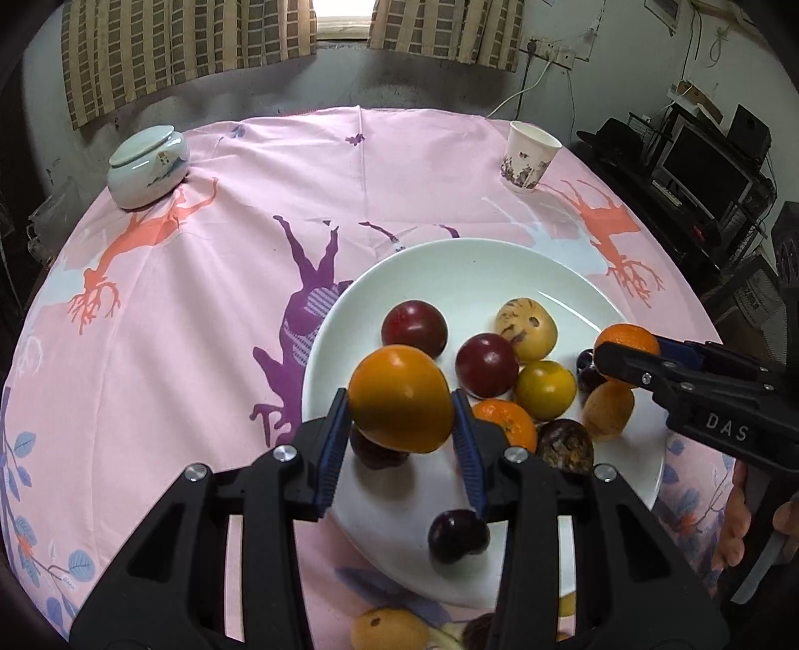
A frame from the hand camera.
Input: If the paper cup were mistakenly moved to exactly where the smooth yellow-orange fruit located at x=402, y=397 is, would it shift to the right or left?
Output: Left.
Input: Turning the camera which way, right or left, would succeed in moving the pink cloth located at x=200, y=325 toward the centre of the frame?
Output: Left.
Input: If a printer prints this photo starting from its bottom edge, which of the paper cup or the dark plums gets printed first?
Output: The dark plums.
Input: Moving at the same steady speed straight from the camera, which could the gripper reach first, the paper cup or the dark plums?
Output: The dark plums.
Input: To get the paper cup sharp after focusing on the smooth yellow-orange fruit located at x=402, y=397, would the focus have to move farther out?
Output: Yes.
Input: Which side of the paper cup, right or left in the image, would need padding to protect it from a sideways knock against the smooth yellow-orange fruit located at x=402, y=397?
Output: Left.
